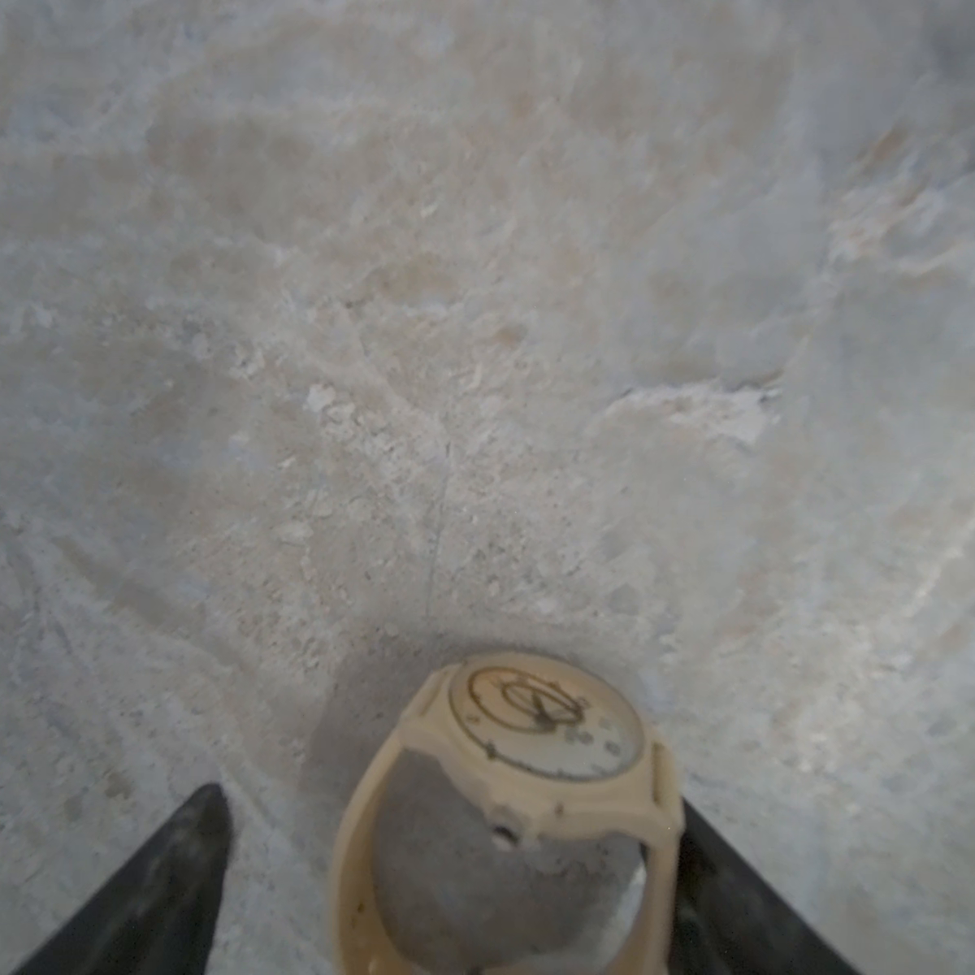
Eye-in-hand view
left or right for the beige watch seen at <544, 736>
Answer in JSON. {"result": "right"}
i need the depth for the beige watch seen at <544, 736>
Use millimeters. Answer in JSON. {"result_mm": 80}
